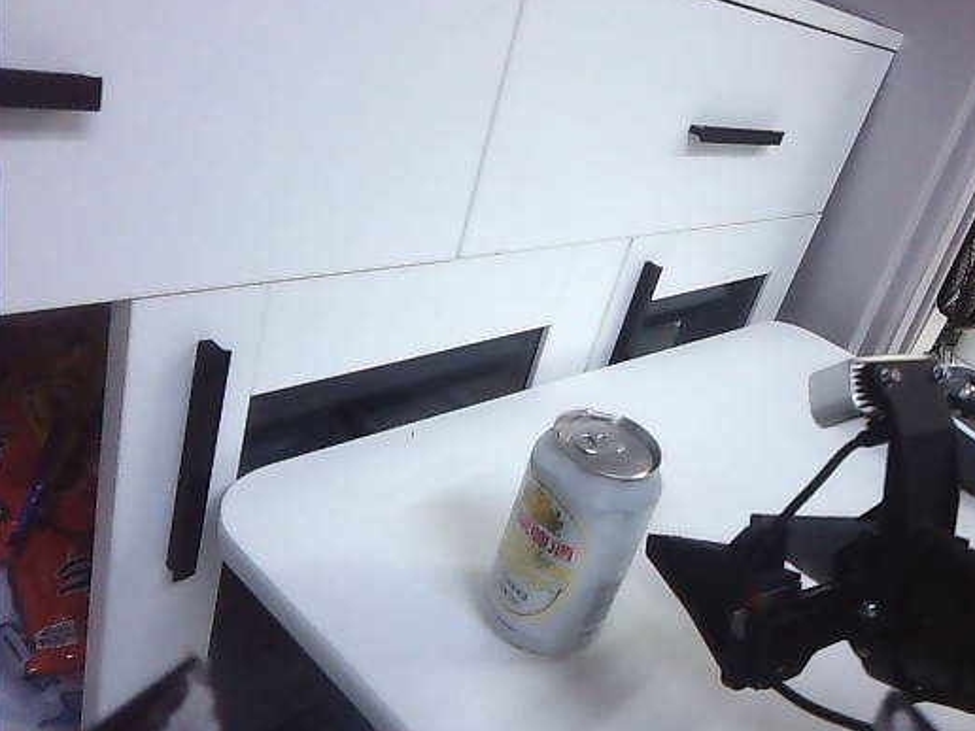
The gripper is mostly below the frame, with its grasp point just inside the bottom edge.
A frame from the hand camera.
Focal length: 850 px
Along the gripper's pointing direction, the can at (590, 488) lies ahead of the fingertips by 246 mm.
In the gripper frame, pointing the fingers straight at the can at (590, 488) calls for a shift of 5 mm left and 160 mm down.
